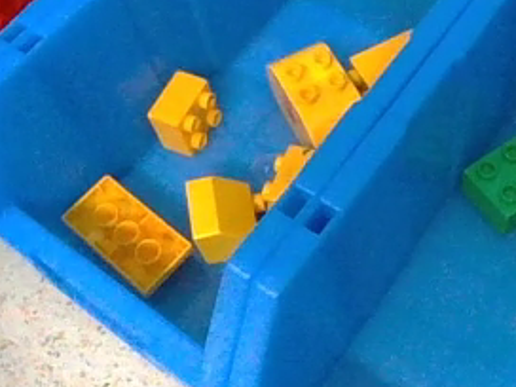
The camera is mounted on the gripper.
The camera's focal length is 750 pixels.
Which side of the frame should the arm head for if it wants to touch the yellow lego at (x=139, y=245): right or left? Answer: left
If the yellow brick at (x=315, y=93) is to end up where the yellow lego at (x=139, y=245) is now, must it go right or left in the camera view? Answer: left
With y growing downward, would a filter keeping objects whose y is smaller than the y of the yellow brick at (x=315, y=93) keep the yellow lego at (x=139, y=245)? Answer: no
